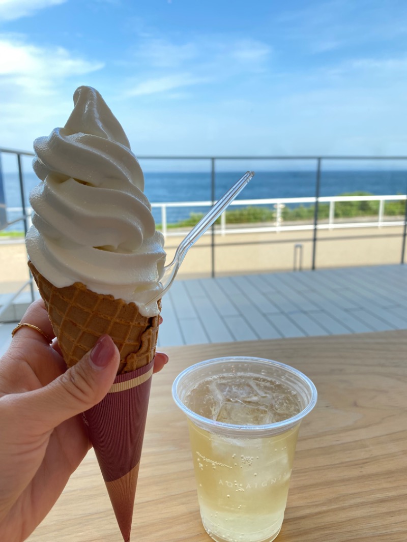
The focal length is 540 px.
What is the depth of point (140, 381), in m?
0.35
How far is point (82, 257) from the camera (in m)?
0.33
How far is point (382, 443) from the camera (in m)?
0.41
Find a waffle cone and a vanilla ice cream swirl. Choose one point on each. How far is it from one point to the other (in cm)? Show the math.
Waffle cone: at (96, 322), depth ≈ 33.4 cm
Vanilla ice cream swirl: at (94, 208), depth ≈ 33.5 cm
Offset across the image ≈ 7.0 cm
Depth offset = 33.5 - 33.4 = 0.1 cm
Straight-line distance = √(offset across the image² + depth offset²) = √(7.0² + 0.1²) = 7.0 cm
